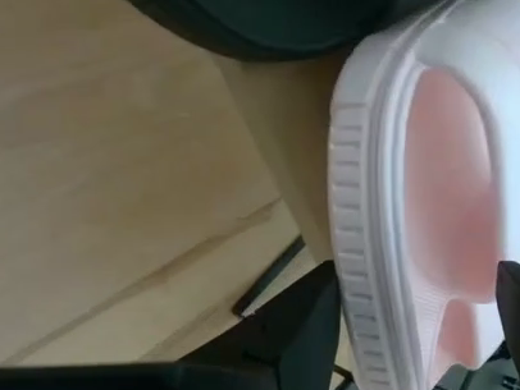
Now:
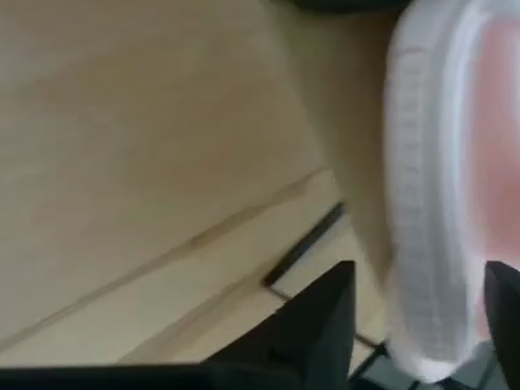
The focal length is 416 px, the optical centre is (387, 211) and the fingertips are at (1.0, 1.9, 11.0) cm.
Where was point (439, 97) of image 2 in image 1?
[380, 152]
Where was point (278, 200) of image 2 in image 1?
[241, 228]
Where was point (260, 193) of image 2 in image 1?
[224, 222]
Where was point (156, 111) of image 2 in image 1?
[111, 144]
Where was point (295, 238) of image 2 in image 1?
[263, 265]
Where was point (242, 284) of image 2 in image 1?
[215, 311]
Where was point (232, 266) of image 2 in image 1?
[201, 295]
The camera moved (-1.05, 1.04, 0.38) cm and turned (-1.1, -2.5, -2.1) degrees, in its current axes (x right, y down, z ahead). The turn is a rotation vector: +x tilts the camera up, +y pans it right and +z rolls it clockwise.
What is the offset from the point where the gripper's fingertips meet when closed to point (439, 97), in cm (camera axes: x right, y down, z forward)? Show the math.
Match in image 1: (380, 152)
Lens distortion: small
Without the rotation = (380, 152) rotated by (1.1, 2.5, 2.1) degrees = (400, 144)
Shift in y = 144 − 97 = 47 px
Pixels from centre = 144 − 211 = -67 px
Depth = (focal length × move down − pixels from centre × move ahead) ÷ shift = (416 × 1.04 − (-67) × 0.38) ÷ 47 = (432.64 − (-25.46)) ÷ 47 = 458.1 ÷ 47 = 9.7 cm
Right of the camera = (x − centre x) × depth ÷ focal length = (439 − 387) × 9.7 ÷ 416 = 1.2 cm
Down from the camera = (y − centre y) × depth ÷ focal length = (97 − 211) × 9.7 ÷ 416 = -2.7 cm
From the fingertips = (right, down, depth) − fingertips = (1.2, -2.7, 9.7) − (1.0, 1.9, 11.0) = (0.2, -4.6, -1.3) cm
Is that point where the fingertips would close? no
